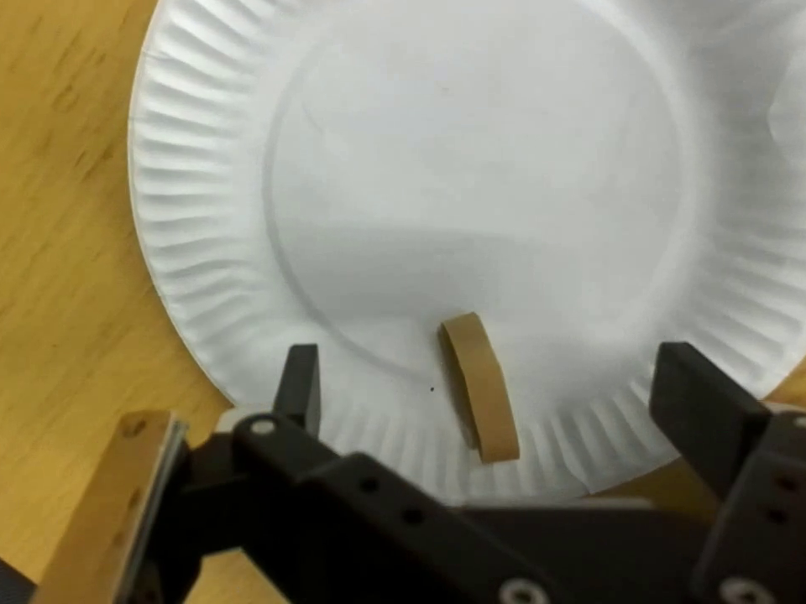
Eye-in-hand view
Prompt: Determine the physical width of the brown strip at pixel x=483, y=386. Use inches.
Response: 0.6 inches

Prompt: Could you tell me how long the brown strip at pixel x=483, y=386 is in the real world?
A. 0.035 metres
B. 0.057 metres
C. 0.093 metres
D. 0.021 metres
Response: B

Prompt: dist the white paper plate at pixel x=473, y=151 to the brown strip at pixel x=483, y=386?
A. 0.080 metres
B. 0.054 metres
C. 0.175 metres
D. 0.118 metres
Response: A

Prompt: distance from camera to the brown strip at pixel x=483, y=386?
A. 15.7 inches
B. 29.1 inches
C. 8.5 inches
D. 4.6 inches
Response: C

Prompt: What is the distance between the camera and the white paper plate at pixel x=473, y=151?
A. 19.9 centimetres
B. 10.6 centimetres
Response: A

